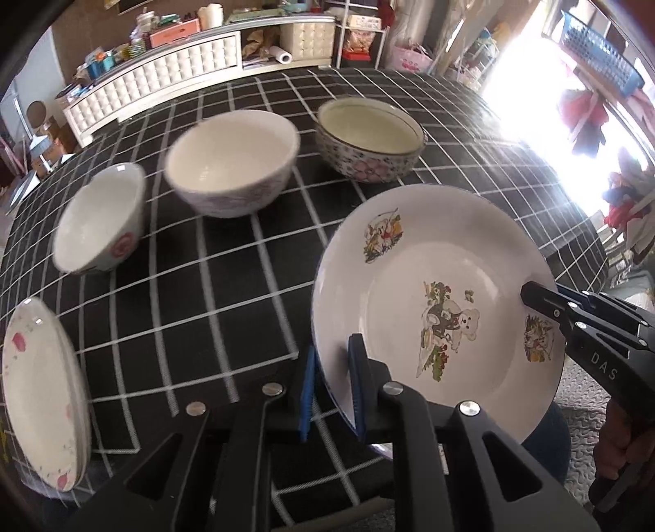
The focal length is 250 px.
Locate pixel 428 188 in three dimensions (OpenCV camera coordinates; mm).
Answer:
(65, -58, 153)

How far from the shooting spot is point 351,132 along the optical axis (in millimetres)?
239

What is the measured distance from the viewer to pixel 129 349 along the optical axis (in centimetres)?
15.0

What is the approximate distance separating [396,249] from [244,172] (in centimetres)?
15.2

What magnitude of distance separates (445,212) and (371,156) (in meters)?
0.074

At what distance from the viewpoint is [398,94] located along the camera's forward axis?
1.164ft

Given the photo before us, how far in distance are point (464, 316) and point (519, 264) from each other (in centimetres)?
6.4

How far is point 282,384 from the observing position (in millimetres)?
78

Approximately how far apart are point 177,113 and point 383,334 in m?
0.428

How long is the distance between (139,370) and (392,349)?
0.191 m

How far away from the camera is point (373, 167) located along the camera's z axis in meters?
0.195

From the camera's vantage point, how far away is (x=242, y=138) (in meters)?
0.202

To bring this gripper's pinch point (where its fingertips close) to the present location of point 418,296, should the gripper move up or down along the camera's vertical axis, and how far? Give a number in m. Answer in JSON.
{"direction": "up", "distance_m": 0.020}

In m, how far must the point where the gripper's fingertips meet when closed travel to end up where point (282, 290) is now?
0.071

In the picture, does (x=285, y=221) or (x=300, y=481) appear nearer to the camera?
(x=300, y=481)

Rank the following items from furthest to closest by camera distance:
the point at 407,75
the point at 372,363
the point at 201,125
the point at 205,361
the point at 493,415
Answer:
the point at 407,75, the point at 201,125, the point at 205,361, the point at 493,415, the point at 372,363

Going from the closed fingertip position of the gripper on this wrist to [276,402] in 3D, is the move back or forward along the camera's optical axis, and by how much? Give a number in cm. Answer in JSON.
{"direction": "back", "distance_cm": 6.0}

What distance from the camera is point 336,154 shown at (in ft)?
0.648

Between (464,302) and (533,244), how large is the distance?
7.5 cm

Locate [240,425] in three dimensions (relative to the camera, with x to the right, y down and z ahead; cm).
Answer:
(-2.6, 4.3, 5.9)

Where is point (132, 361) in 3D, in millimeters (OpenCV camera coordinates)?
(-161, 71, 147)

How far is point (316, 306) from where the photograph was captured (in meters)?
0.114

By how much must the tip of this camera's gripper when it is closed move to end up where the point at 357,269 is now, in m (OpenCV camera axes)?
(0.015, -0.037, 0.013)

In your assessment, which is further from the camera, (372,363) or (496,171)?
(496,171)

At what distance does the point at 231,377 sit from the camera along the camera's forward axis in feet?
0.512

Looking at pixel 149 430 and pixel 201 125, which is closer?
pixel 149 430

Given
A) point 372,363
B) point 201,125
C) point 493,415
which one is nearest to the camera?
point 372,363
